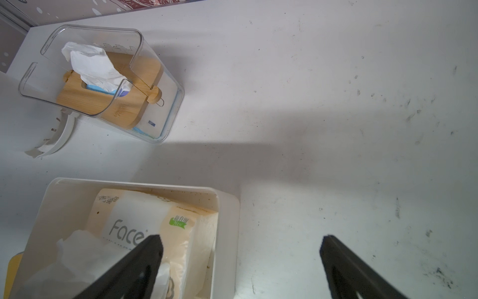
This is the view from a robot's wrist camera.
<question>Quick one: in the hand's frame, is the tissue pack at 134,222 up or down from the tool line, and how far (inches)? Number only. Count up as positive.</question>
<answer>-2.4</answer>
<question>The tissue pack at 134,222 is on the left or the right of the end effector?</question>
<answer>left</answer>
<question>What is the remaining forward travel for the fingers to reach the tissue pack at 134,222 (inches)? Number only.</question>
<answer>2.5</answer>
